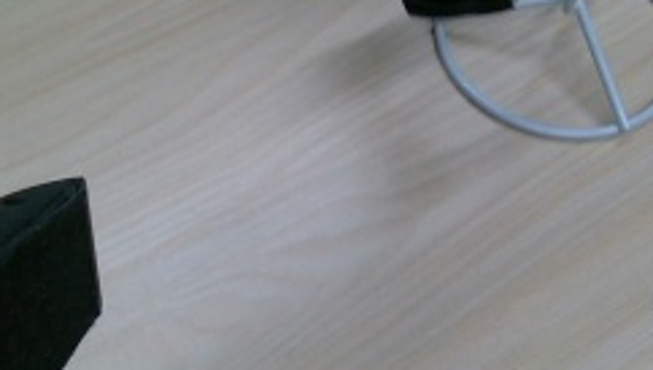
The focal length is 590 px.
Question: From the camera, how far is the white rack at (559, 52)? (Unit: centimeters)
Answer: 33 centimeters.

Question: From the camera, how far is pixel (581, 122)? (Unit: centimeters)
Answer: 31 centimeters.

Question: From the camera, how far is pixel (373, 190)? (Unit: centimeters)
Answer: 29 centimeters.

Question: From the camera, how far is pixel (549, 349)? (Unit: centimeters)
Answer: 26 centimeters.

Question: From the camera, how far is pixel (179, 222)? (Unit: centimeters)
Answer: 29 centimeters.

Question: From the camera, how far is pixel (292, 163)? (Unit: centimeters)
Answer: 30 centimeters.

